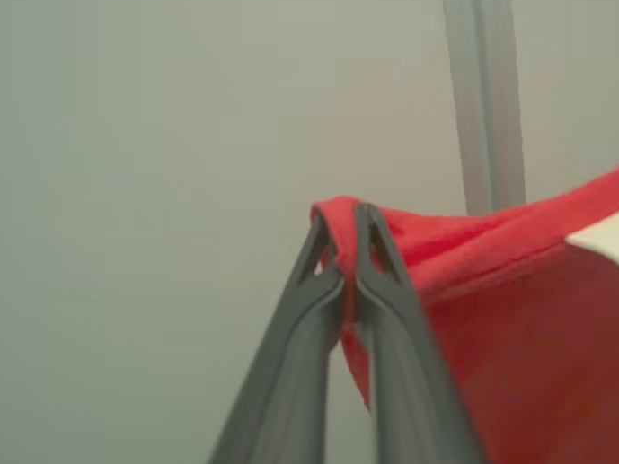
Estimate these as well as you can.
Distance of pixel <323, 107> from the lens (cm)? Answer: 34.0
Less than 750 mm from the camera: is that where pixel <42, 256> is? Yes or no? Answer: Yes
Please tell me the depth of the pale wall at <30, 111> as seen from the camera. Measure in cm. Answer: 29.8
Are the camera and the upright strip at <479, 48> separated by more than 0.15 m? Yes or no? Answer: Yes
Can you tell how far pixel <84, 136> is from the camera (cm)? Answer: 31.0
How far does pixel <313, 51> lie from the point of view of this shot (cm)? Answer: 32.5
